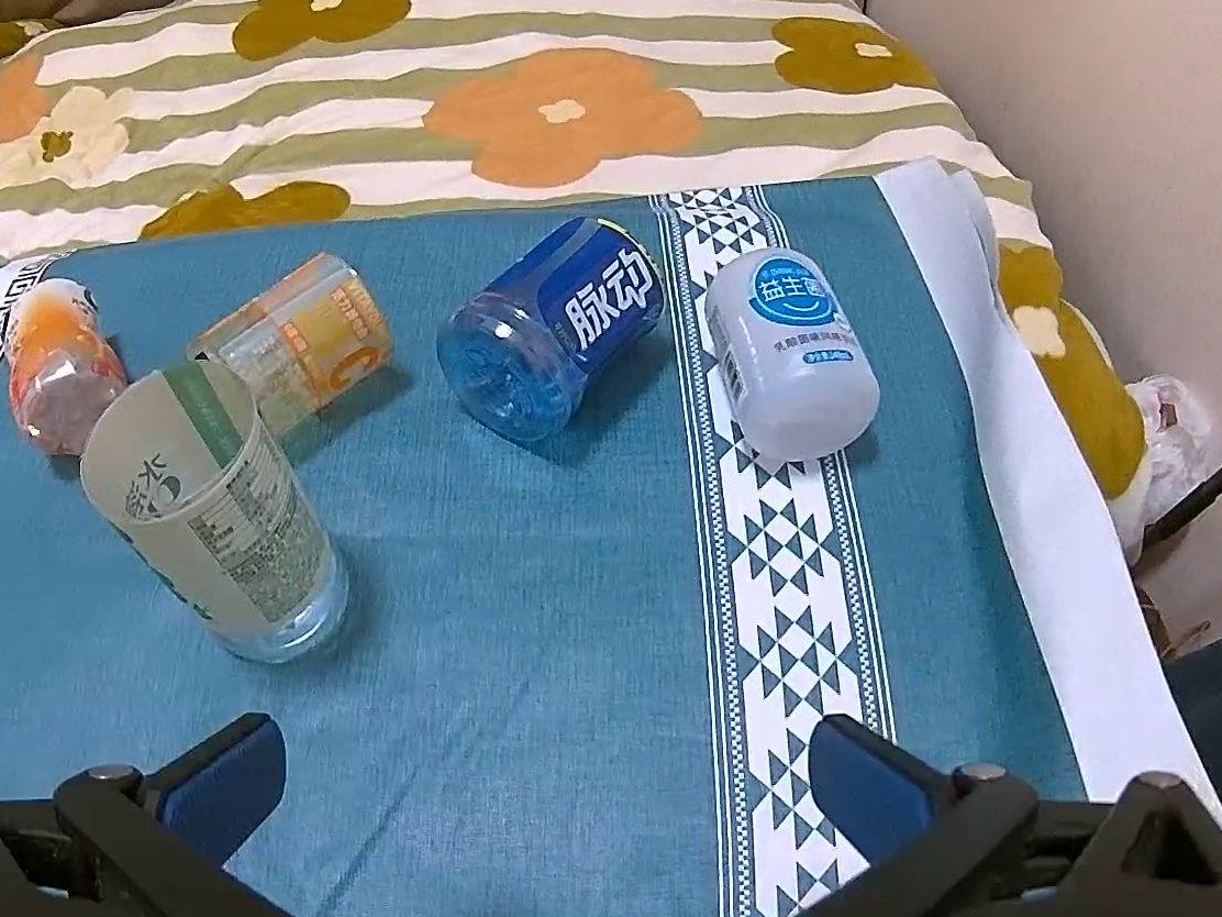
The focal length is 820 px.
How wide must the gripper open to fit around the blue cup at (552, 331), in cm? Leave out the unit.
6.0
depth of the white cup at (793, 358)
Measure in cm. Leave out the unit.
30.3
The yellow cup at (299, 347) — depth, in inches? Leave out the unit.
12.9
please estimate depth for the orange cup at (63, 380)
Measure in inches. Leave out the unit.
12.9
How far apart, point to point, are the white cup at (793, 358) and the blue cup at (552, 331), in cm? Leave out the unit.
9.5
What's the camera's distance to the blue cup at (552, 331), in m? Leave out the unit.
0.314
